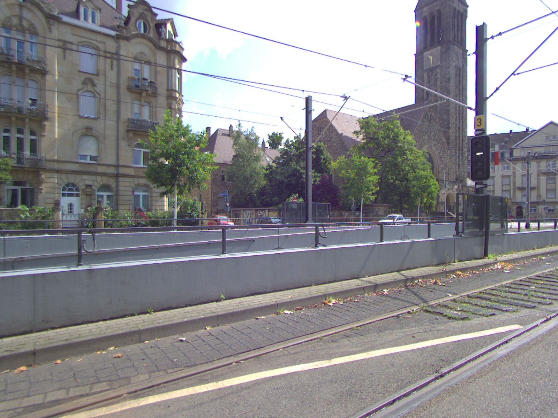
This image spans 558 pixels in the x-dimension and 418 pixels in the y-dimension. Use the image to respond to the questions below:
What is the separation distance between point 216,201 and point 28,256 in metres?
44.3

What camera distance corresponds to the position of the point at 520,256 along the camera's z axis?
437 inches

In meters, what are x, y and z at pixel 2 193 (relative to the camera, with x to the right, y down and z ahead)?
(-20.10, -1.10, 24.50)

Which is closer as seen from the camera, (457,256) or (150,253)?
(457,256)

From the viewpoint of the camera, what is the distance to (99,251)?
1127cm

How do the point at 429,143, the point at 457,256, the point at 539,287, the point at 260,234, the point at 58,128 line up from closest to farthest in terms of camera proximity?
1. the point at 539,287
2. the point at 457,256
3. the point at 260,234
4. the point at 58,128
5. the point at 429,143

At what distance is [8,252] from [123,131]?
21.7 meters

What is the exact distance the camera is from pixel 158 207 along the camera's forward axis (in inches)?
1228

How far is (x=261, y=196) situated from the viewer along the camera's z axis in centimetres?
5989

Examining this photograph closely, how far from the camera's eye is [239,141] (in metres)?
52.8

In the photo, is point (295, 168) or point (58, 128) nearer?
point (58, 128)

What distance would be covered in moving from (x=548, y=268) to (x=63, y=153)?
30361 mm

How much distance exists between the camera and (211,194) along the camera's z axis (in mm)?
54006

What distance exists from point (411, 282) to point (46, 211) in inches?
1005

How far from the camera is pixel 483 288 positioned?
21.6ft

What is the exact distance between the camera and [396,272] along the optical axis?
24.9 ft

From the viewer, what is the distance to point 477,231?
10.5 metres

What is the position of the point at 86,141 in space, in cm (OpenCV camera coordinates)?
(-1584, -530, 2793)

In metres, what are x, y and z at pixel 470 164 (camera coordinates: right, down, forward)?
(5.88, -1.30, 10.69)

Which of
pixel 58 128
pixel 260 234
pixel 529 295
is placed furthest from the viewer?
pixel 58 128

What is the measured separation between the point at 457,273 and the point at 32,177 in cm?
2877

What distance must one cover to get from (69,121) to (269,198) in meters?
32.1

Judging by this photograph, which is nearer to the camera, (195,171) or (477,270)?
(477,270)
